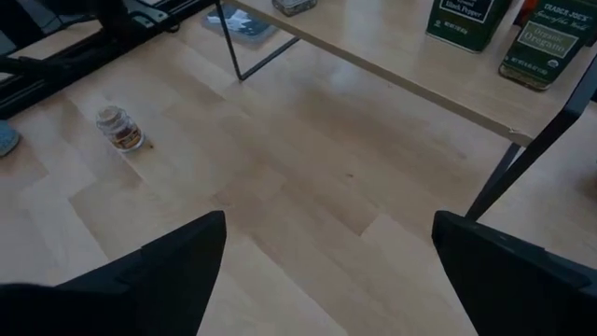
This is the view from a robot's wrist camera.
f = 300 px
Estimate the sideways and vertical offset of the dark green tin @ (465, 20) from the gripper's line of sight. Use inches. Format: JSON Count right and up as positive. -> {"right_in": 5.5, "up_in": 3.4}
